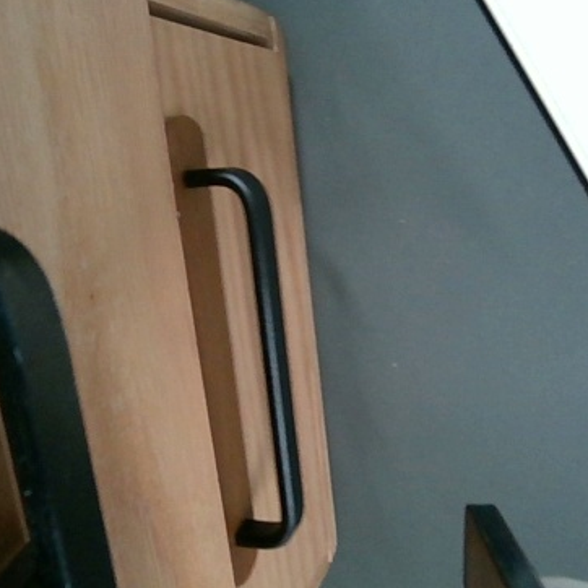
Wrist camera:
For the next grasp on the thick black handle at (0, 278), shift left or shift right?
left
